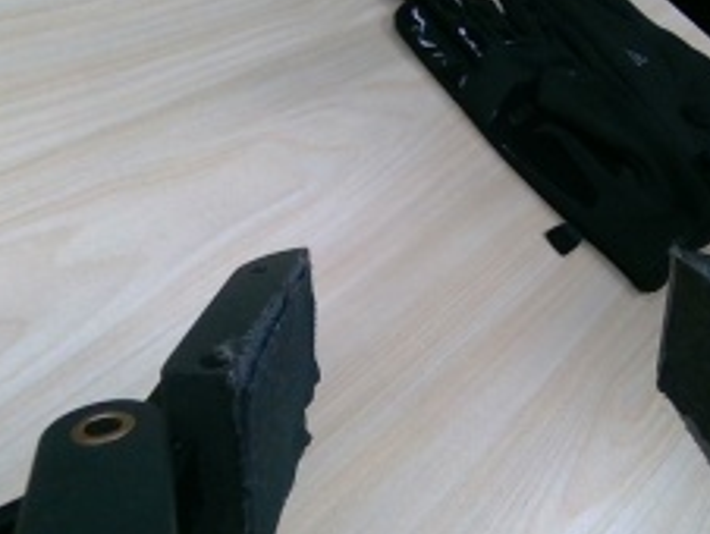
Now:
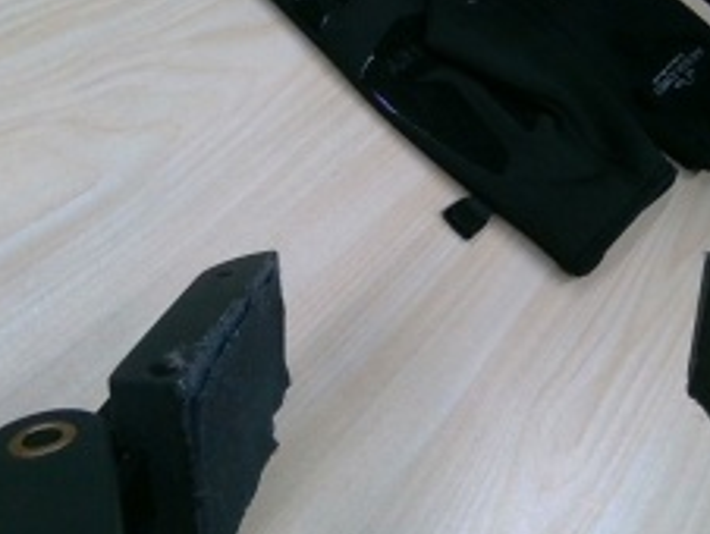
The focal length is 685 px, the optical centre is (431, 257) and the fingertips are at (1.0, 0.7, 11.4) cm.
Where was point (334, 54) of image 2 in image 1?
[468, 107]
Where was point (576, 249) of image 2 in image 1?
[646, 271]
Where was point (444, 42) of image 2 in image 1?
[551, 104]
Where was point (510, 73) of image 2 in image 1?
[601, 131]
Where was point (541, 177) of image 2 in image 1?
[622, 213]
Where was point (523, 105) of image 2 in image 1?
[609, 157]
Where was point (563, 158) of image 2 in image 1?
[639, 200]
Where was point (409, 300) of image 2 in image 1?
[515, 299]
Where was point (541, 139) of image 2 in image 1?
[623, 184]
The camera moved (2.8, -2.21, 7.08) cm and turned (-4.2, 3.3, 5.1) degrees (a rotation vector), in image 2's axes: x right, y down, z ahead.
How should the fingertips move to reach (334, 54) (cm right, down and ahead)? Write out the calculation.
Match in image 1: (468, 107)
Lens distortion: small
Without the rotation = (468, 107) rotated by (4.2, -3.3, -5.1) degrees = (413, 53)
Disparity in x = 413 − 334 = 79 px
Pixels from centre = 413 − 431 = -18 px
Depth = (focal length × move right − pixels from centre × move ahead) / disparity = (685 × 2.8 − (-18) × 7.08) / 79 = (1918 − (-127.44)) / 79 = 2045.44 / 79 = 25.9 cm
Right of the camera = (x − centre x) × depth / focal length = (334 − 431) × 25.9 / 685 = -3.7 cm
Down from the camera = (y − centre y) × depth / focal length = (54 − 257) × 25.9 / 685 = -7.7 cm
From the fingertips = (right, down, depth) − fingertips = (-3.7, -7.7, 25.9) − (1.0, 0.7, 11.4) = (-4.7, -8.4, 14.5) cm
Between the fingers? no
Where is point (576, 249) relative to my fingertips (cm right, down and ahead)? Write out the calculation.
Match in image 1: (646, 271)
Lens distortion: small
Without the rotation = (646, 271) rotated by (4.2, -3.3, -5.1) degrees = (602, 204)
Disparity in y = 204 − 249 = -45 px
Pixels from centre = 204 − 257 = -53 px
Depth = (focal length × move down − pixels from centre × move ahead) / disparity = (685 × (-2.21) − (-53) × 7.08) / (-45) = (-1513.85 − (-375.24)) / (-45) = -1138.61 / (-45) = 25.3 cm
Right of the camera = (x − centre x) × depth / focal length = (576 − 431) × 25.3 / 685 = 5.4 cm
Down from the camera = (y − centre y) × depth / focal length = (249 − 257) × 25.3 / 685 = -0.3 cm
From the fingertips = (right, down, depth) − fingertips = (5.4, -0.3, 25.3) − (1.0, 0.7, 11.4) = (4.4, -1.0, 13.9) cm
Between the fingers? no
